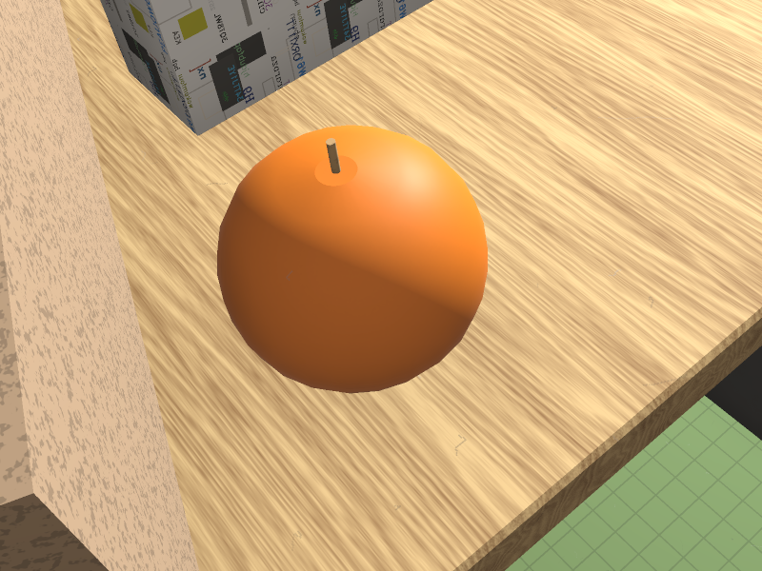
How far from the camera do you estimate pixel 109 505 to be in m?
0.164

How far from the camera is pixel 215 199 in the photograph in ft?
1.073

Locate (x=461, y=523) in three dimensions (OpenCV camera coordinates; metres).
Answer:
(0.022, 0.066, 0.239)

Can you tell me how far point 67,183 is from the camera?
249 mm

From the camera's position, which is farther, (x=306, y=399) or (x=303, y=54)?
(x=303, y=54)

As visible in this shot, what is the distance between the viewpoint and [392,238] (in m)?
0.217

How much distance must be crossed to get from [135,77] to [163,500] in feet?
0.717

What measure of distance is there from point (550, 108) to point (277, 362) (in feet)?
0.551

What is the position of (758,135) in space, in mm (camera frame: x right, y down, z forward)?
(141, -56, 320)

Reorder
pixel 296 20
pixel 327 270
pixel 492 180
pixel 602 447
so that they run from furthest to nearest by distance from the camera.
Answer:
pixel 296 20 > pixel 492 180 > pixel 602 447 > pixel 327 270

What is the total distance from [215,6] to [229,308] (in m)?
0.136

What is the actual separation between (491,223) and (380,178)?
9.1 cm

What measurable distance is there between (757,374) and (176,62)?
0.803 meters

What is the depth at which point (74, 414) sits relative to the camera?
16.2 cm

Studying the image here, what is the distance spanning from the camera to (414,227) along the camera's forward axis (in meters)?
0.220

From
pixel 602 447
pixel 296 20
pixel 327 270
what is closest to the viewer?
pixel 327 270

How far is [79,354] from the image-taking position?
185 mm

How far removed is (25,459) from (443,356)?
137mm

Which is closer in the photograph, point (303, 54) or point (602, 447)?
point (602, 447)

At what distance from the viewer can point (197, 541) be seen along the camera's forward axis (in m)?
0.243

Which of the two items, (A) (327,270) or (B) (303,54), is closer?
(A) (327,270)

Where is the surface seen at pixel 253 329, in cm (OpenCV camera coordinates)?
(-3.4, 1.2, 23.2)

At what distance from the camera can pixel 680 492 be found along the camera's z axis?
0.968m
